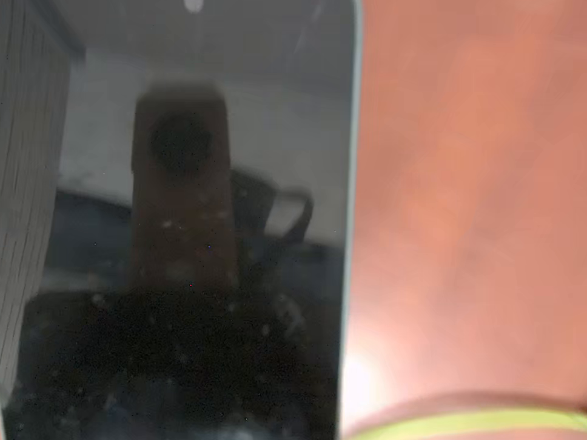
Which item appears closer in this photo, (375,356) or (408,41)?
(408,41)

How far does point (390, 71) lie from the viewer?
0.323 ft

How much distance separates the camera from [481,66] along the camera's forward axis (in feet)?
0.34

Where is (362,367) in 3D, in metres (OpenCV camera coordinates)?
(0.018, 0.039, 0.123)

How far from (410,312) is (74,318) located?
3.44 inches

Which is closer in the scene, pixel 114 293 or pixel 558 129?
pixel 114 293

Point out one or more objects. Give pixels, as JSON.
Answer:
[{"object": "grey-edged phone", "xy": [156, 175]}]

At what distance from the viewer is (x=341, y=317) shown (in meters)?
0.08

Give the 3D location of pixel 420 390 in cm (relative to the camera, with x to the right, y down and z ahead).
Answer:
(3.4, 4.6, 13.1)

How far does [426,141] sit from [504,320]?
54mm

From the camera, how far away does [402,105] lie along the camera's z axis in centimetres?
10.2

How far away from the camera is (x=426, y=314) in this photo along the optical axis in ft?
0.40

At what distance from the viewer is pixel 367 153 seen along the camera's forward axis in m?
0.10

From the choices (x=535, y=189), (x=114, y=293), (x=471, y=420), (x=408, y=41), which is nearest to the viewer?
(x=114, y=293)

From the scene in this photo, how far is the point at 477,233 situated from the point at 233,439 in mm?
77

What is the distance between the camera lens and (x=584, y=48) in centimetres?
10.9

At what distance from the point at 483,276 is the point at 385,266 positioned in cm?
2.6

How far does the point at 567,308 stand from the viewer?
0.13 metres
